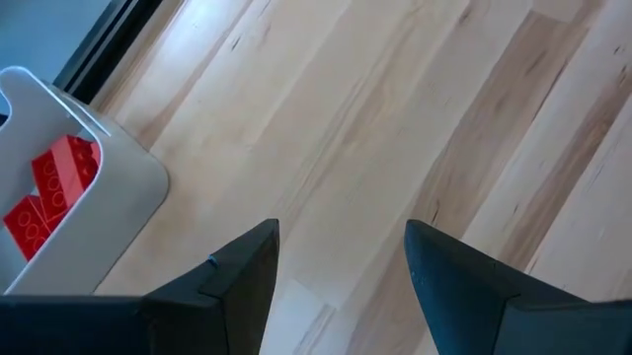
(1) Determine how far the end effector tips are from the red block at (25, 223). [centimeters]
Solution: 32.6 centimetres
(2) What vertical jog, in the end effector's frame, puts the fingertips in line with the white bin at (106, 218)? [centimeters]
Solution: 5.1 centimetres down
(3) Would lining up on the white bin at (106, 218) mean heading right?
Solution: No
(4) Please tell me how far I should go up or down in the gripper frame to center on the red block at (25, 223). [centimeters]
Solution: 7.8 centimetres down
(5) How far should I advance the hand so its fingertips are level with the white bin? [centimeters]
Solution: 11.3 centimetres
